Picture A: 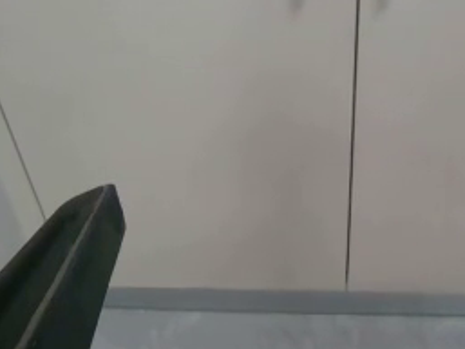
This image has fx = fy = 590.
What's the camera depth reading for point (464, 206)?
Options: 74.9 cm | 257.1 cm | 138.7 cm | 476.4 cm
74.9 cm
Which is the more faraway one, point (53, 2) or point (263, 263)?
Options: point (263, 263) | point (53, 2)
point (263, 263)
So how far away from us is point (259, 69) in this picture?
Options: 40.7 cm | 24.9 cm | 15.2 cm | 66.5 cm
66.5 cm
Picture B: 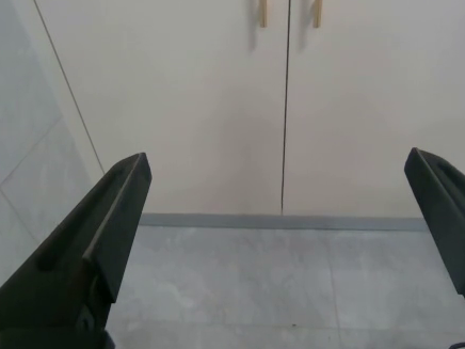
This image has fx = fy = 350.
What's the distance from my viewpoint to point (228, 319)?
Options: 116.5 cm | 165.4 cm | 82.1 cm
82.1 cm
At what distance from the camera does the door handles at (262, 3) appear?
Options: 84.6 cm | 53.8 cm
53.8 cm
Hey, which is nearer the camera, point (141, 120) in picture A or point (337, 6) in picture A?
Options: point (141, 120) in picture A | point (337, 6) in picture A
point (337, 6) in picture A
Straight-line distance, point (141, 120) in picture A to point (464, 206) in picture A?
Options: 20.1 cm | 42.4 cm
42.4 cm
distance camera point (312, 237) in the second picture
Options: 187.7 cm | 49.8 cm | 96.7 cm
96.7 cm
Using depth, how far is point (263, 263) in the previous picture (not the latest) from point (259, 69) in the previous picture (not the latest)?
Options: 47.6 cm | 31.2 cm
31.2 cm
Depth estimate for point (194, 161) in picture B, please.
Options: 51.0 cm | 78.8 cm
78.8 cm
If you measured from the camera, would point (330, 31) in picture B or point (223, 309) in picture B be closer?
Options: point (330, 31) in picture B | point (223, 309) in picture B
point (330, 31) in picture B
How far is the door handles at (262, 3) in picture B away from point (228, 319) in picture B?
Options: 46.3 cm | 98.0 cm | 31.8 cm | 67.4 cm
67.4 cm
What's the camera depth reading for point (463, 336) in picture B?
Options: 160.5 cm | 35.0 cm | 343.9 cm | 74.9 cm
74.9 cm
